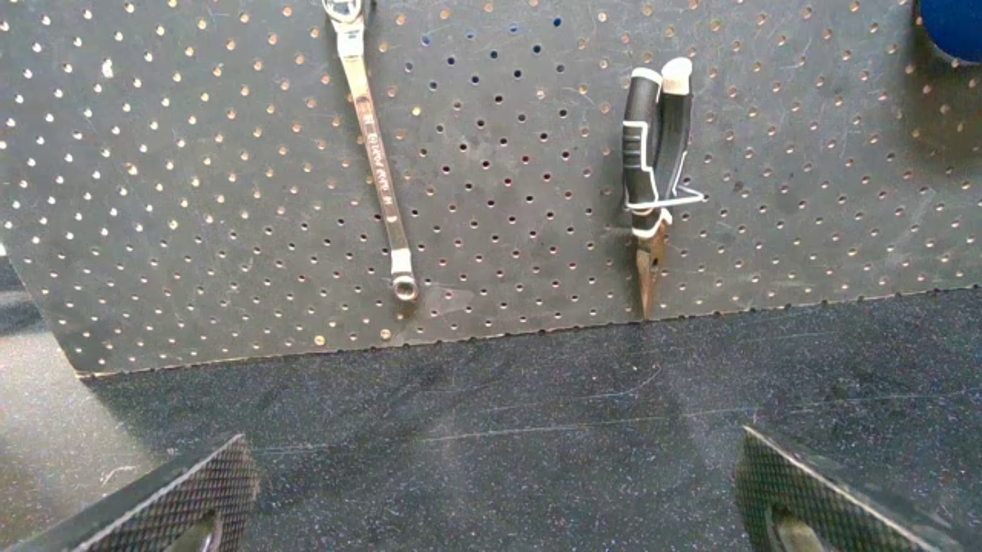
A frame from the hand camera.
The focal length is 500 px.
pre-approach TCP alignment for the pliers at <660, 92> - Right: 8.8 centimetres, then up: 4.2 centimetres
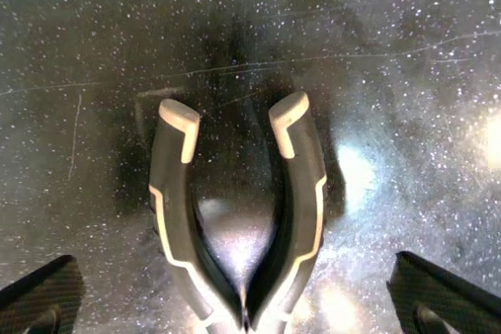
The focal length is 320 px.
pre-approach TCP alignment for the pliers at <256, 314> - Right: 0.9 centimetres, then down: 2.7 centimetres
